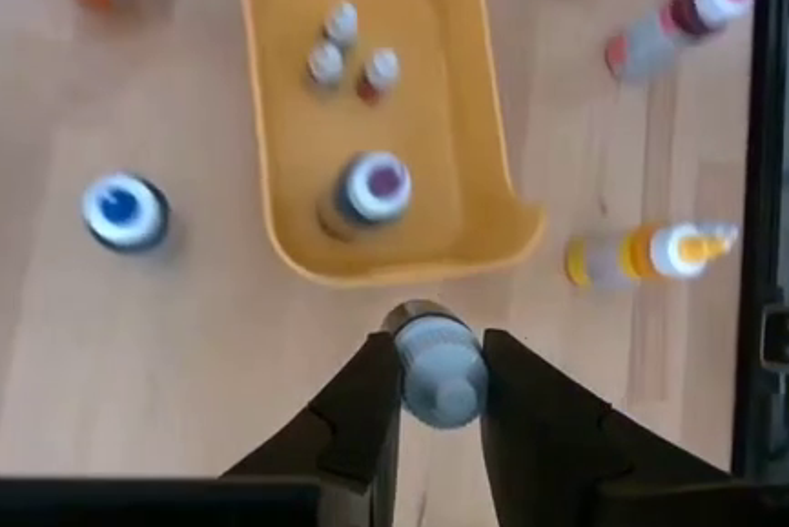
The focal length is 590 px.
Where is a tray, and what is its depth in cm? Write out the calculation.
Location: (288, 190)
Edge pixels: (256, 106), (496, 83)
Size in the image = √((496 − 256)² + (106 − 83)²) = 241 px
Physical size ≈ 14.2 cm
Depth = focal length × physical size ÷ size in the image = 590 × 14.2 ÷ 241 = 34.8 cm
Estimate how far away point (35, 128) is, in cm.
32.0
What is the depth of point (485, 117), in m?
0.353
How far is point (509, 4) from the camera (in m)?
0.406
